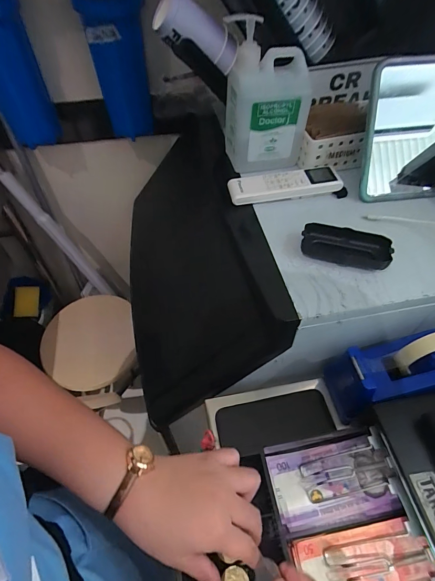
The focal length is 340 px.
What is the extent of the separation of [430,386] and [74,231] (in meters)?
0.96

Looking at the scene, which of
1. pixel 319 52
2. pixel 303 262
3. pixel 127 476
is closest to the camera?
pixel 127 476

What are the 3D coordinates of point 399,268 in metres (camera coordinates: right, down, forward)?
(0.239, -0.029, 0.441)

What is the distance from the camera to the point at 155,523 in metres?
0.27

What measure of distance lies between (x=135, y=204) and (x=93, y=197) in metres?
0.12

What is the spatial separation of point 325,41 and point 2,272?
104.6 centimetres

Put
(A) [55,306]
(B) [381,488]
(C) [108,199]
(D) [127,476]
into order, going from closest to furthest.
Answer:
1. (D) [127,476]
2. (B) [381,488]
3. (C) [108,199]
4. (A) [55,306]

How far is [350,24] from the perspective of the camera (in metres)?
0.54

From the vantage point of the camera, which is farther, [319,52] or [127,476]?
[319,52]

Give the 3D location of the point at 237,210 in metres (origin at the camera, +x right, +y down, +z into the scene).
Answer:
(0.050, -0.201, 0.847)

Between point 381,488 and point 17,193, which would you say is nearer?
point 381,488

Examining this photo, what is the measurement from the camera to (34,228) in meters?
0.91

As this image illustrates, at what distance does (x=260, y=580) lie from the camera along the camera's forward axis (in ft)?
1.04

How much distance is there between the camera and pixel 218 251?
36.41 inches

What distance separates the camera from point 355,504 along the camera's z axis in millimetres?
361

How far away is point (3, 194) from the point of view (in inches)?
31.98

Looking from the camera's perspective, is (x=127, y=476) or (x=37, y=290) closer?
(x=127, y=476)

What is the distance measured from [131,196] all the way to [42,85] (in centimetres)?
39.5

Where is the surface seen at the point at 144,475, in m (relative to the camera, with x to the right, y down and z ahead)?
(-0.060, 0.152, 0.277)

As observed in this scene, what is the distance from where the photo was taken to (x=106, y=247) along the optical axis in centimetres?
123.2

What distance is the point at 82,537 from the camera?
285mm

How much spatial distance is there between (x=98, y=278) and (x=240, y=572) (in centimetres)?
91.6

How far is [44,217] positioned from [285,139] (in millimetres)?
647
